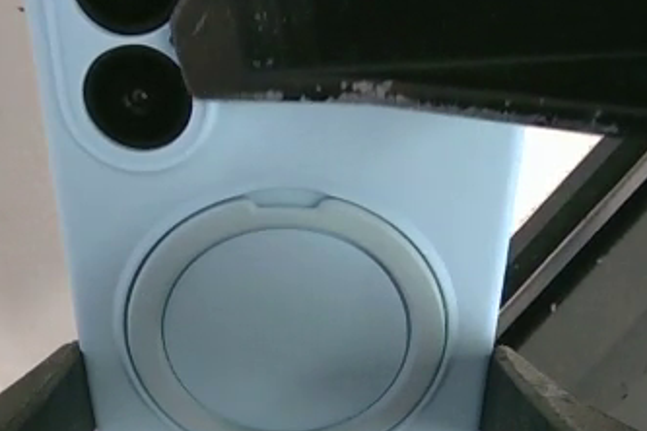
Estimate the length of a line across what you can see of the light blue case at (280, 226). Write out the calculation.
Physical size ≈ 7.4 cm
Edges: (68, 260), (513, 190)
Size in pixels = √((513 − 68)² + (260 − 190)²) = 450 px
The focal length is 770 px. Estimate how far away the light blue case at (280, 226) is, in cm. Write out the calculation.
Depth = focal length × physical size ÷ size in pixels = 770 × 7.4 ÷ 450 = 12.7 cm
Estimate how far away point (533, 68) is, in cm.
8.4
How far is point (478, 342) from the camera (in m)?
0.134
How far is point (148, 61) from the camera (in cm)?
11.2
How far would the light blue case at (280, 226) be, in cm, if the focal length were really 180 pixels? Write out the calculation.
Depth = focal length × physical size ÷ size in pixels = 180 × 7.4 ÷ 450 = 3.0 cm
